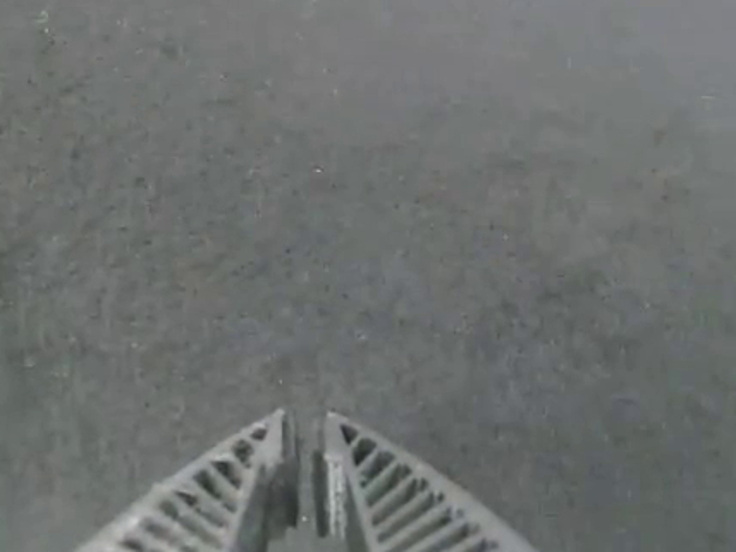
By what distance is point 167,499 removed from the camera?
104mm

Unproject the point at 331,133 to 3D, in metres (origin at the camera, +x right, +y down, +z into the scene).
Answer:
(-0.011, -0.043, 0.233)

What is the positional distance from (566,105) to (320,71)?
78 millimetres

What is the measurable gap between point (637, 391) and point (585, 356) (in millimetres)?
15

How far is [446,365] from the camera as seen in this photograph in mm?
197

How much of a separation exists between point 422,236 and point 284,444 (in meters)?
0.104

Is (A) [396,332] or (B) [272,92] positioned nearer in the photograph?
(A) [396,332]

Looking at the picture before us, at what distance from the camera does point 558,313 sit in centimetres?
21.0

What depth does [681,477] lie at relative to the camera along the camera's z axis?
19.1 centimetres

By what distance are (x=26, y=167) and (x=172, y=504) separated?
0.477 ft

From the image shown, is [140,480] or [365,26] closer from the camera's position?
[140,480]

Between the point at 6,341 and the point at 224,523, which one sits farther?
the point at 6,341

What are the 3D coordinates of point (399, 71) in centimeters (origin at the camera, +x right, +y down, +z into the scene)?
(1.0, -6.5, 24.9)

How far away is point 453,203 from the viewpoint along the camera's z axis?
0.735 ft

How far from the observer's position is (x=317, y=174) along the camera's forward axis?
22.5 centimetres

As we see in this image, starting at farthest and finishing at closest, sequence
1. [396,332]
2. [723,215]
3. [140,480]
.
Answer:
[723,215] → [396,332] → [140,480]

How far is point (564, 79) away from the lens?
255 millimetres

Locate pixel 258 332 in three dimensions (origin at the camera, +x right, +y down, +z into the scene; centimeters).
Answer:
(-2.8, 1.4, 19.7)

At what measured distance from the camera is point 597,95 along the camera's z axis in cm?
25.3

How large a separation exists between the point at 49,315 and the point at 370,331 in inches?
3.18

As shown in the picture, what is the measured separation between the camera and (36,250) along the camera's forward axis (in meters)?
0.203

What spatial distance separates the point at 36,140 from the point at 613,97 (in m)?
0.176

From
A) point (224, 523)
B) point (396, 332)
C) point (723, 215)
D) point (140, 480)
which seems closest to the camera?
point (224, 523)
